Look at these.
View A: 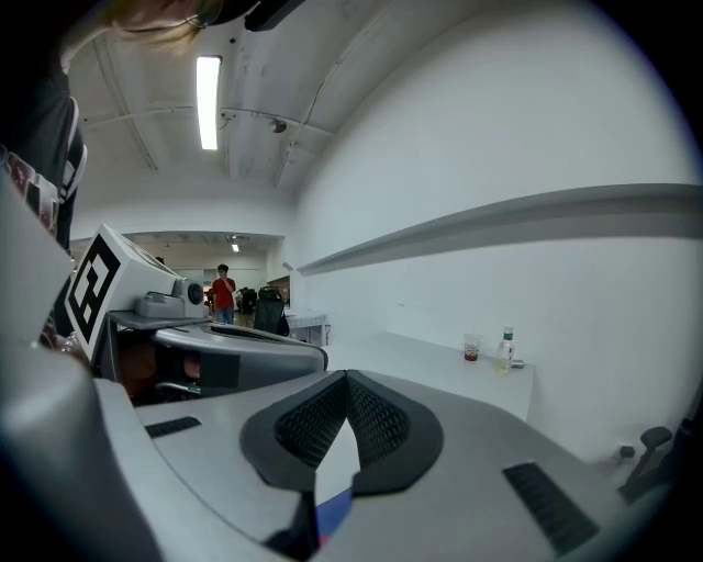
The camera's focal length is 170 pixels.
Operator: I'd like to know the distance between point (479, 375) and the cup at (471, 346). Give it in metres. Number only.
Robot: 0.17
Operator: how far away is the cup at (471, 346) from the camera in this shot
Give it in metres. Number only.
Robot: 0.68
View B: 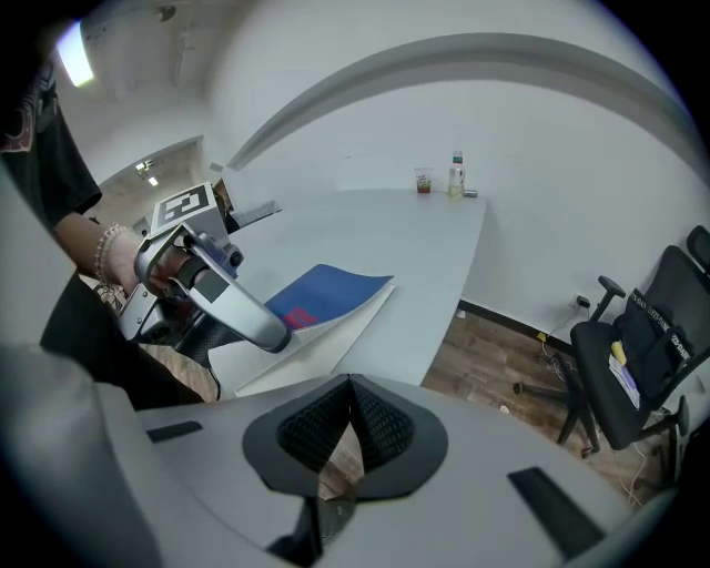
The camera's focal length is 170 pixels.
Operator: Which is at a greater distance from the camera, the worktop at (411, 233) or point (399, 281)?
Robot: worktop at (411, 233)
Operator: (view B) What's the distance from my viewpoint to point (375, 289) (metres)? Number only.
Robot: 0.22
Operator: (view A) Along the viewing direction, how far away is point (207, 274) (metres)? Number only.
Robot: 4.95
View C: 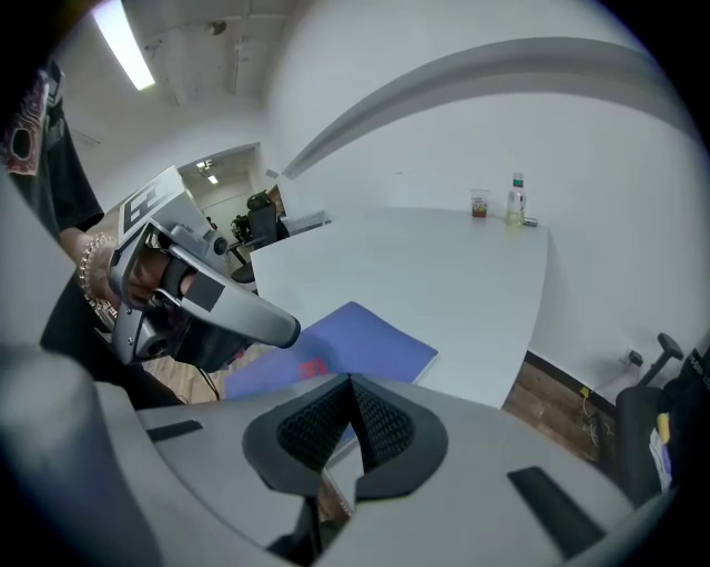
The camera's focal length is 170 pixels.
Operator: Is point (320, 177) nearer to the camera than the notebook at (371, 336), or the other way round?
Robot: notebook at (371, 336)
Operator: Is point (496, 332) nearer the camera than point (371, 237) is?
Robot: yes
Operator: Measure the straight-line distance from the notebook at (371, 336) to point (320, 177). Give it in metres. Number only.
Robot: 2.14
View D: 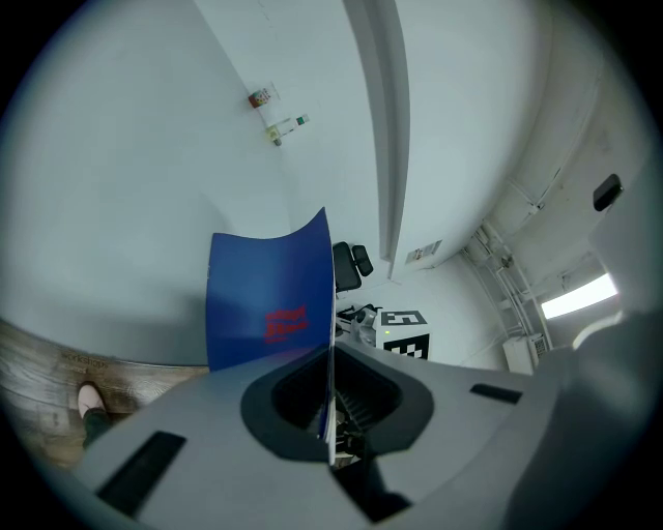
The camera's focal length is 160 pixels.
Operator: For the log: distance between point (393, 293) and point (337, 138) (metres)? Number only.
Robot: 2.50
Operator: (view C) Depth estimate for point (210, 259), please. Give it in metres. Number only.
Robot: 0.14
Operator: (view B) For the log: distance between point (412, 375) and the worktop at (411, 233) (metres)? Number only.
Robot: 0.32
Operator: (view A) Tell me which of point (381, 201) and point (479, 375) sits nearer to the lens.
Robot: point (479, 375)
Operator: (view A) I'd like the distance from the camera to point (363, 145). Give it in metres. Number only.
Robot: 1.29
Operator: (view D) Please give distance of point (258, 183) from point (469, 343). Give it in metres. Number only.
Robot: 3.50
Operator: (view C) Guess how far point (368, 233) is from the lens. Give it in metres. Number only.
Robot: 0.62
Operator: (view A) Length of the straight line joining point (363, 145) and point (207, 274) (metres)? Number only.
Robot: 6.36
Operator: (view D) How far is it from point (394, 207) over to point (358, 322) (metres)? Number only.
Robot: 1.47
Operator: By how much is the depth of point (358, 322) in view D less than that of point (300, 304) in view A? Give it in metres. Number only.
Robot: 2.85
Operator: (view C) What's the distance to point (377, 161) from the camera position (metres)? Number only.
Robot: 1.05
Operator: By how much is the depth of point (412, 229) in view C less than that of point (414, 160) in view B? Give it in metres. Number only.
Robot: 0.17
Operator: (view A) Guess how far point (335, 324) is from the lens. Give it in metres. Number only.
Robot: 2.09
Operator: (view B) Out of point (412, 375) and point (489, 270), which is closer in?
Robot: point (412, 375)
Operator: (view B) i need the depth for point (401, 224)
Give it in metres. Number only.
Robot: 0.41
